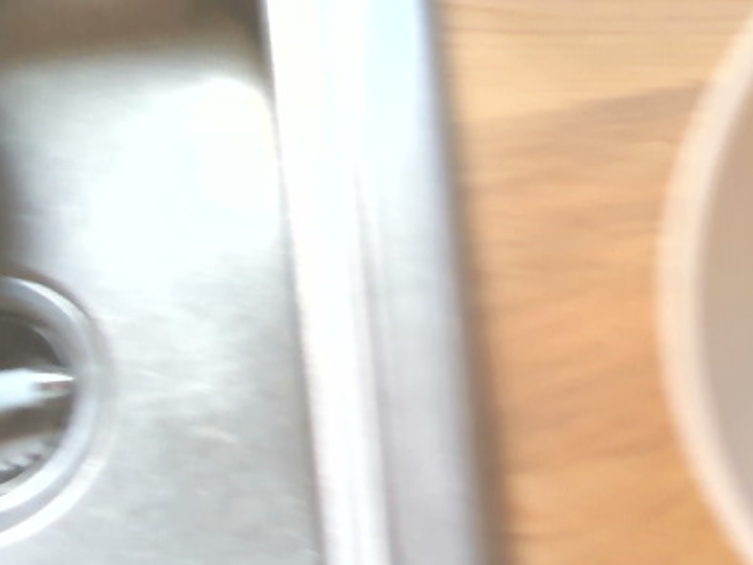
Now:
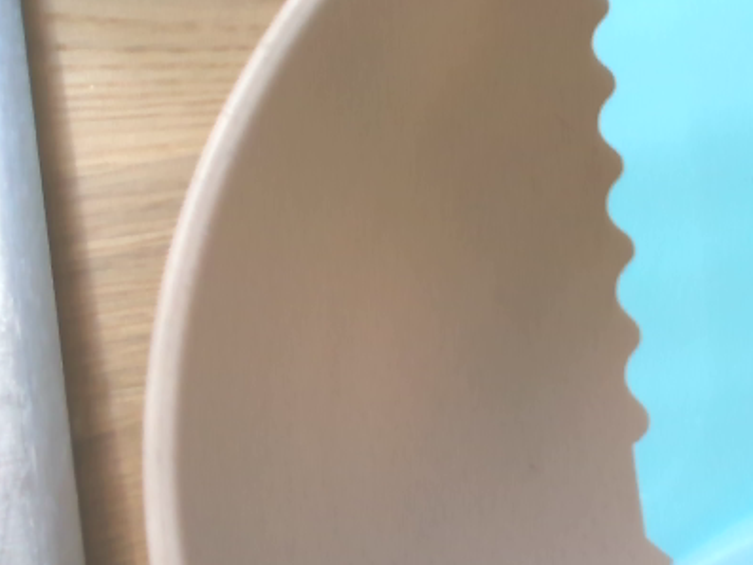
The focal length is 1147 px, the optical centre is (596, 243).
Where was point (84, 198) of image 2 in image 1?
[472, 141]
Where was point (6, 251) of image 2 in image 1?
[423, 178]
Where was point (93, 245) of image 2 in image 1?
[477, 177]
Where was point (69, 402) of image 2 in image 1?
[465, 290]
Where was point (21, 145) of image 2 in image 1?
[431, 100]
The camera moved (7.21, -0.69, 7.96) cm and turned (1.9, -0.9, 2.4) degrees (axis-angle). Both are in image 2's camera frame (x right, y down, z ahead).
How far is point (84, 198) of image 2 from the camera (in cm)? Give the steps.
In image 1: (472, 141)
Lens distortion: small
Corrected for the turn = (472, 141) rotated by (-1.9, 0.9, -2.4) degrees = (487, 184)
Disparity in x = 487 - 84 = 403 px
Pixels from centre = 487 - 596 = -109 px
Depth = (focal length * move right - pixels from centre * move ahead) / disparity = (1147 * 7.21 - (-109) * 7.96) / 403 = (8269.87 - (-867.64)) / 403 = 9137.51 / 403 = 22.7 cm
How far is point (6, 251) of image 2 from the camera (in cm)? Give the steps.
In image 1: (423, 178)
Lens distortion: too large to triangulate
Estimated depth ~ 22.3 cm
